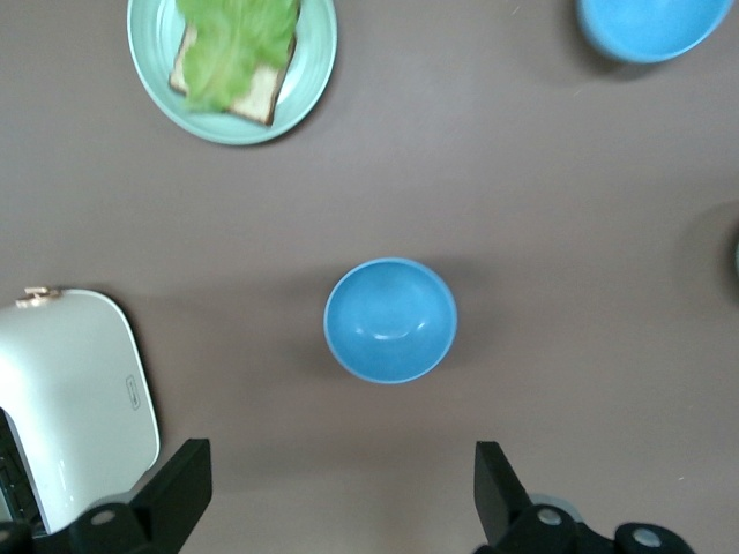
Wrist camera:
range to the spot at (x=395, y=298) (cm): 49.0
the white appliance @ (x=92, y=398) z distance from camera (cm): 42.8
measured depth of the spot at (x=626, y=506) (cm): 56.6
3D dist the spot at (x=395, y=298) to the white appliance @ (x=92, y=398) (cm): 31.6
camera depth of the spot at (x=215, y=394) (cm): 53.1
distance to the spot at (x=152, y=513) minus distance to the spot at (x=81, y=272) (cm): -38.5
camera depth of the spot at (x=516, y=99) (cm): 46.1
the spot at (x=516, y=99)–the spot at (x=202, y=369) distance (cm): 46.0
